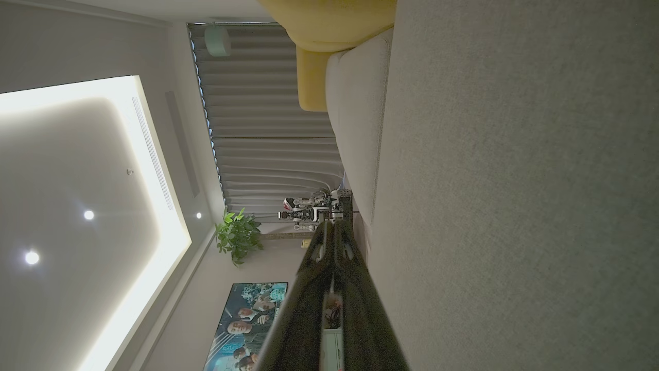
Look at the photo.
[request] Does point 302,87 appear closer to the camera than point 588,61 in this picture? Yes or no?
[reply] no
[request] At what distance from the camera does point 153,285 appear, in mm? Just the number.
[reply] 3062
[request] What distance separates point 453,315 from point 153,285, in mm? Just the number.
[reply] 3729
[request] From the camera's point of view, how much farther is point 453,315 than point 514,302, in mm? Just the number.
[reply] 64
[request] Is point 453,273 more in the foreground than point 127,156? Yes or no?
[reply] yes
